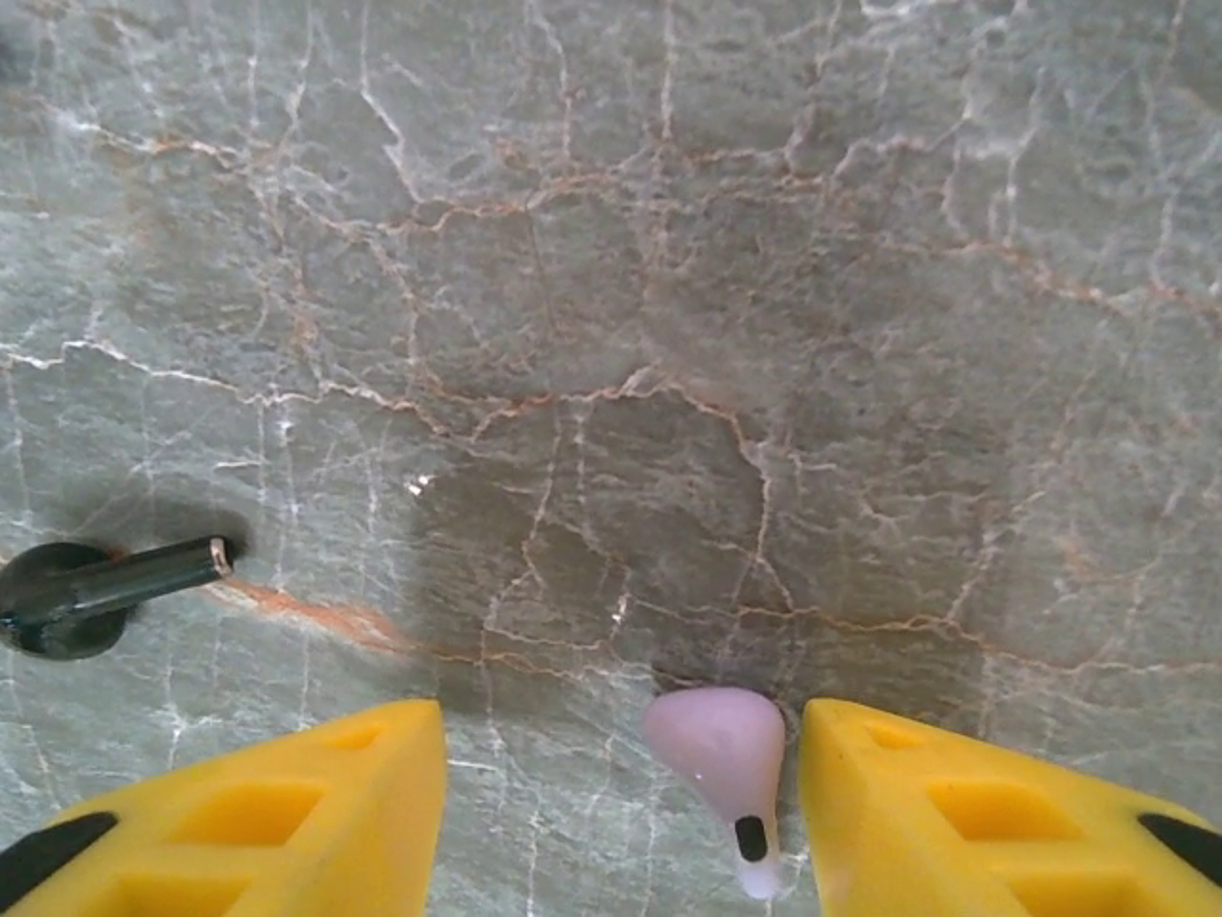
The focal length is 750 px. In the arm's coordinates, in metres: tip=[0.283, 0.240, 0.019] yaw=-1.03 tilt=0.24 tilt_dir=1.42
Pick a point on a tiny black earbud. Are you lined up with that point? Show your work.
Tiny black earbud: at (69, 597)
Spot straight below the gripper: (626, 717)
Offset right in the image: about -0.069 m
Offset up in the image: about 0.017 m
Image right, in the arm's axes = (cos(yaw), sin(yaw)) = (cos(-1.03), sin(-1.03)) = (0.515, -0.857)
Image up, in the arm's axes = (-sin(yaw), cos(yaw)) = (0.857, 0.515)
Move = offset right * image right + offset up * image up = -0.069 * (0.515, -0.857) + 0.017 * (0.857, 0.515) = (-0.021, 0.068) m
Goal = tip + move = (0.283, 0.240) + (-0.021, 0.068) = (0.262, 0.308) m
Distance to move = sqrt((-0.021)^2 + 0.068^2) = 0.071 m
Lined up (within 0.02 m)? 0.071 >= 0.02, so no
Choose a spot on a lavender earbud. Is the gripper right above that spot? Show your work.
Lavender earbud: at (718, 736)
Spot straight below the gripper: (626, 717)
Offset right in the image: about 0.012 m
Offset up in the image: about 0.003 m
Image right, in the arm's axes = (cos(yaw), sin(yaw)) = (cos(-1.03), sin(-1.03)) = (0.515, -0.857)
Image up, in the arm's axes = (-sin(yaw), cos(yaw)) = (0.857, 0.515)
Move = offset right * image right + offset up * image up = 0.012 * (0.515, -0.857) + 0.003 * (0.857, 0.515) = (0.009, -0.009) m
Goal = tip + move = (0.283, 0.240) + (0.009, -0.009) = (0.292, 0.231) m
Distance to move = sqrt(0.009^2 + (-0.009)^2) = 0.013 m
Lined up (within 0.02 m)? 0.013 < 0.02, so yes
